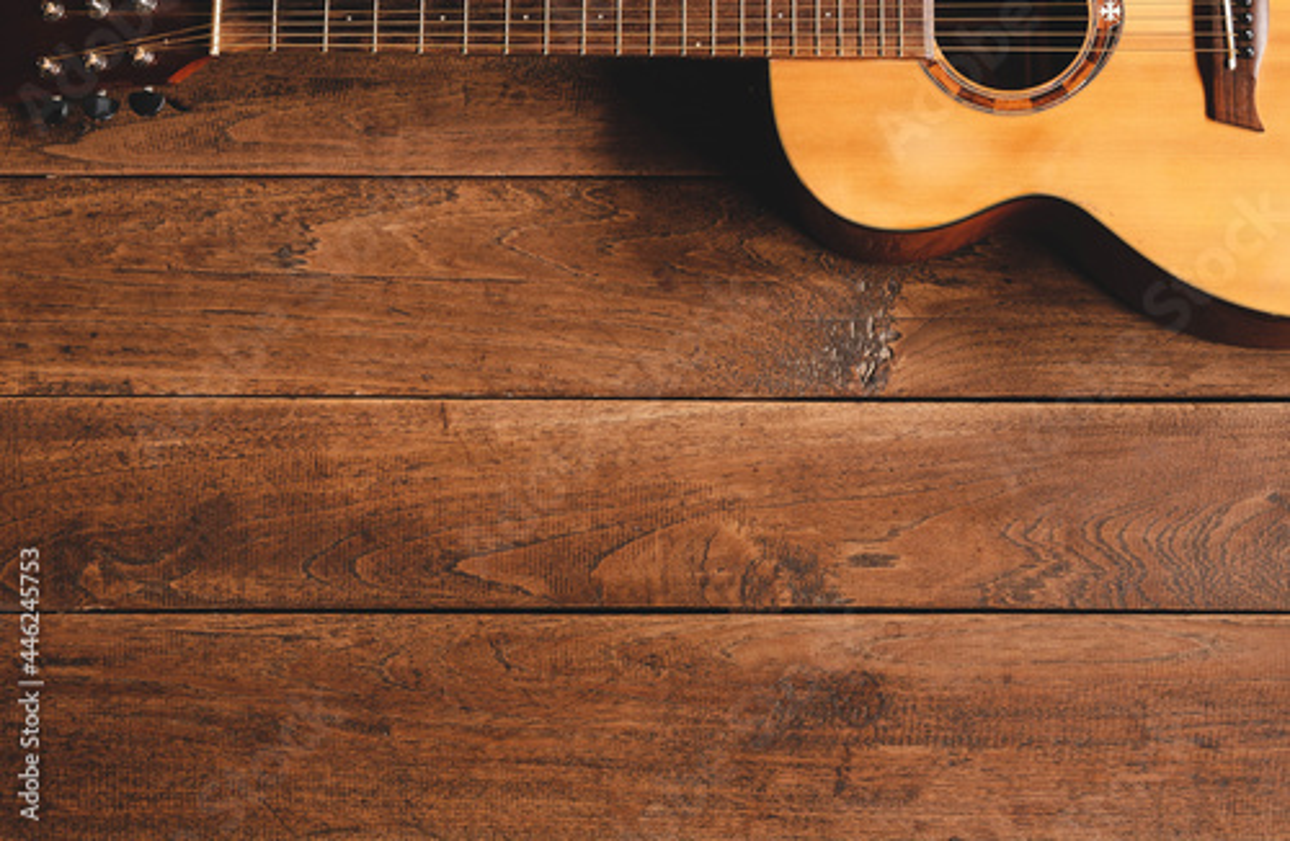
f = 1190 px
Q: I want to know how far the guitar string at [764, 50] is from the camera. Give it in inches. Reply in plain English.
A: 30 in, roughly.
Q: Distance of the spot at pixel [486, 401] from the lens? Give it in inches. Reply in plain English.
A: Looks like 33 in.
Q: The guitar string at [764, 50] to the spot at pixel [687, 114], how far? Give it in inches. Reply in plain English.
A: Around 4 in, point to point.
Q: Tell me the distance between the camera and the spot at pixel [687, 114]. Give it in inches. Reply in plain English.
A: Roughly 33 in from the viewpoint.
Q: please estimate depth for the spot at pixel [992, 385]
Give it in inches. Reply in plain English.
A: It's roughly 33 in from the lens.
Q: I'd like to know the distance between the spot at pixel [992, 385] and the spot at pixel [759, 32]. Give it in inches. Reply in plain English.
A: Looks like 11 in.
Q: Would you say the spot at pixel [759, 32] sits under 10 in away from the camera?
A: No.
